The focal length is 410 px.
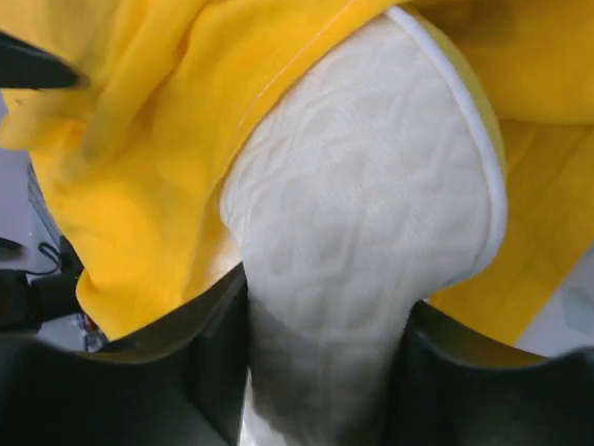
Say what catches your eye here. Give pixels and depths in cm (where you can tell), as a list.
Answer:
- textured pillow [366,194]: 9.5 cm
- yellow case [148,90]

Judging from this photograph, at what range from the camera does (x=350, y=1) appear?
0.11m

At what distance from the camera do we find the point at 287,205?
0.10 meters

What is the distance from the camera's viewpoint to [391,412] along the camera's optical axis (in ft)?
0.32

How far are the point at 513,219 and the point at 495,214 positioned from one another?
0.10 meters

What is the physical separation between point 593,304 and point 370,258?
123 mm

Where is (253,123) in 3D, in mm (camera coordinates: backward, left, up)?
(-120, 13, 29)

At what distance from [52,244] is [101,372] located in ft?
2.61

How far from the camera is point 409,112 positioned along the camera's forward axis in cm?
9.6

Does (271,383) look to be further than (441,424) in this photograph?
Yes

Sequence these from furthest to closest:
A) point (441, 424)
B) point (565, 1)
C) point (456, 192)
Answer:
point (565, 1) > point (456, 192) > point (441, 424)

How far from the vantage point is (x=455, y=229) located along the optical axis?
0.296 feet

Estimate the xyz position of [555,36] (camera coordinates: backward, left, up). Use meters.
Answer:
(-0.126, -0.082, 0.059)

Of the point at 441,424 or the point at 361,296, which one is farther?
the point at 361,296

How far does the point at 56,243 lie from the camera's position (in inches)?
27.85

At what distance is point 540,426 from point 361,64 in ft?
0.29

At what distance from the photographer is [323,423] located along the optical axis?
0.10 metres

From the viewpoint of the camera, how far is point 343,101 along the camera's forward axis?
0.10 m
